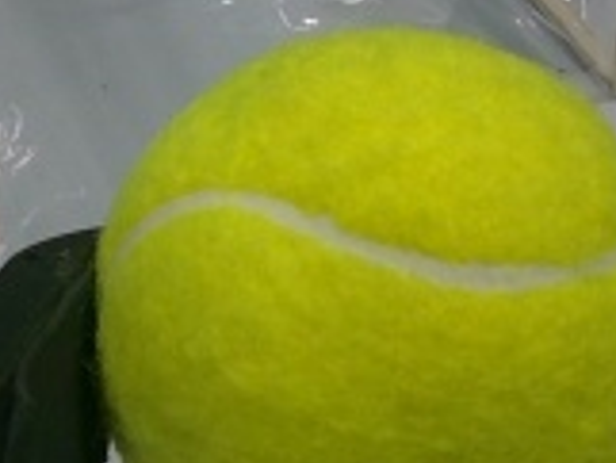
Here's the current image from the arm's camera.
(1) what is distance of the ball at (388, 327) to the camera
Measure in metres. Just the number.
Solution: 0.069
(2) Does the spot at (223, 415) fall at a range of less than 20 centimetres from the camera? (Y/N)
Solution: Y
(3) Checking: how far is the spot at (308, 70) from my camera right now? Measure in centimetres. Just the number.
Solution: 8.0
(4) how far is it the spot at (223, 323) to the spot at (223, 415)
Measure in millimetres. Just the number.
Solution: 8
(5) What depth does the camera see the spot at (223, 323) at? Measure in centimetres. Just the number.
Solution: 7.1
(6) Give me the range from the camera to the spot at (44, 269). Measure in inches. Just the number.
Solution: 3.4
